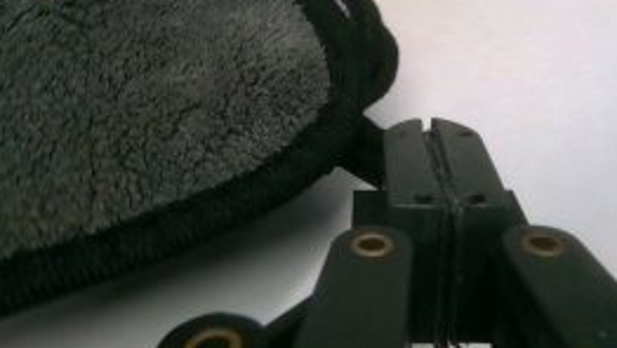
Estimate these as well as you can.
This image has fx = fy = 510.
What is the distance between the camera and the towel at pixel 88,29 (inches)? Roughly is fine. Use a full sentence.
Along the camera's viewing axis, the towel at pixel 88,29 is 5 inches out.

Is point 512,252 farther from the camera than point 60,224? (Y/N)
N

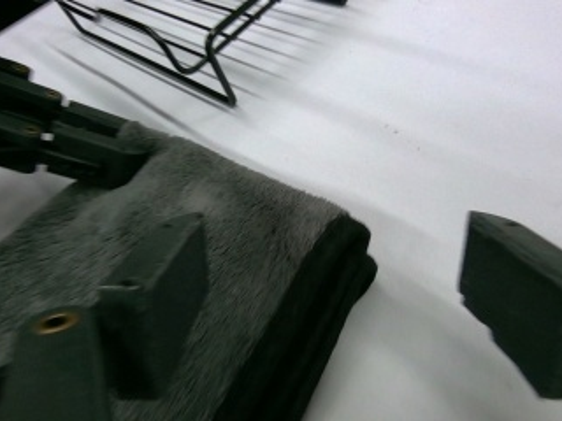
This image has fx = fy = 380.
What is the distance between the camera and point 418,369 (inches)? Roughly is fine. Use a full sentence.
Along the camera's viewing axis, point 418,369 is 5 inches out.

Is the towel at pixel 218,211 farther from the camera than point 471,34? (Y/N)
N

